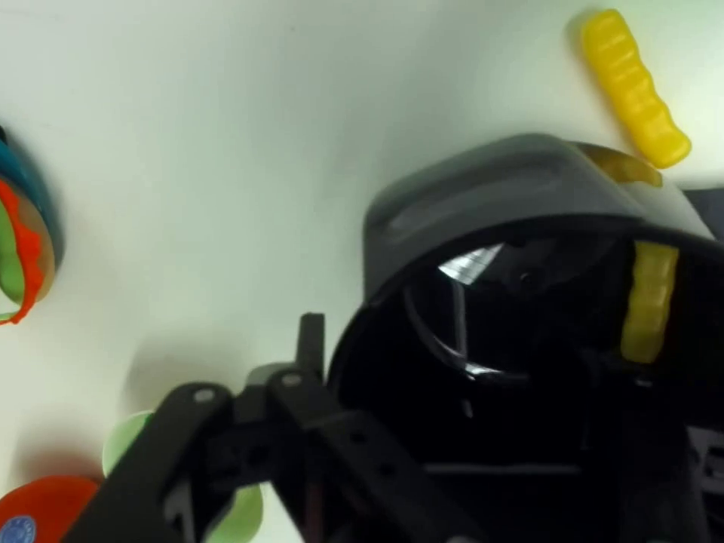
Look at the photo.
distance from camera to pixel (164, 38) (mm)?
209 mm.
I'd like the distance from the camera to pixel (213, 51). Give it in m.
0.207 m.
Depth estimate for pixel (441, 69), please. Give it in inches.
7.7 in.
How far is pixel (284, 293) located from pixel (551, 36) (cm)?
14.0 cm.
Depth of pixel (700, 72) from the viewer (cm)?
18.1 cm.
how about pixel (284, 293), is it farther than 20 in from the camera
Nope.
